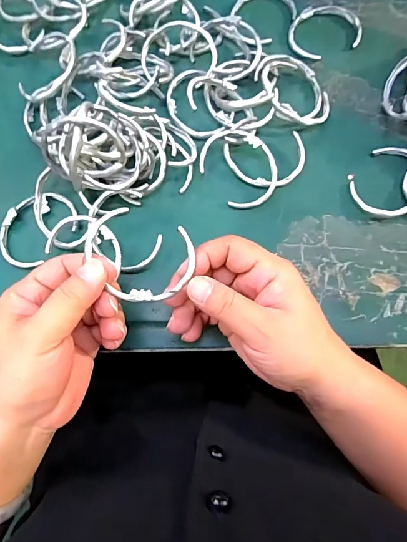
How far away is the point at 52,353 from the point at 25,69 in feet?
0.954

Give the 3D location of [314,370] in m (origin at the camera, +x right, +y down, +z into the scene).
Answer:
(0.066, 0.060, 0.230)

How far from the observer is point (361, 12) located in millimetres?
358

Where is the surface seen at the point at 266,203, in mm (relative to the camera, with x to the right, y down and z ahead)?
(51, -56, 310)

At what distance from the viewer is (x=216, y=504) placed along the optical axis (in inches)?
7.32

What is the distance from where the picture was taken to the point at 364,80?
0.340 meters

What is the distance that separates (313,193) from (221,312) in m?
0.149

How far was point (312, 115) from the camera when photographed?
32.8cm

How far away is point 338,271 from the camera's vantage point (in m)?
0.297

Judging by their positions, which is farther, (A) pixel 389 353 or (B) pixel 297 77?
(A) pixel 389 353

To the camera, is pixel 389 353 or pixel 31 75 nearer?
pixel 31 75

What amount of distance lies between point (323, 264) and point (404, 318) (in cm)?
7.1

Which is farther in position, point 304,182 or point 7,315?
point 304,182

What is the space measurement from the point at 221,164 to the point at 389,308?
0.576 feet

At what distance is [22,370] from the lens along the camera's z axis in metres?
0.196

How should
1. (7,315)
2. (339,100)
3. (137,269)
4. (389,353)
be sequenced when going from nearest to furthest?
(7,315) < (137,269) < (339,100) < (389,353)

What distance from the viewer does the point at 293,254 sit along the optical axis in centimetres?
30.2

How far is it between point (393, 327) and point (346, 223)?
8.7 cm

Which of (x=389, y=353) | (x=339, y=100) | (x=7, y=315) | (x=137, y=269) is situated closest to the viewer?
(x=7, y=315)

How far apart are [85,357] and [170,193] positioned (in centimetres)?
14.7

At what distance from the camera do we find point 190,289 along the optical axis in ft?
0.764

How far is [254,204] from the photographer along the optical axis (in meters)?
0.309

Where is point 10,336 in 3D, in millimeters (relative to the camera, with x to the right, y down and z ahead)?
(-107, 36, 205)
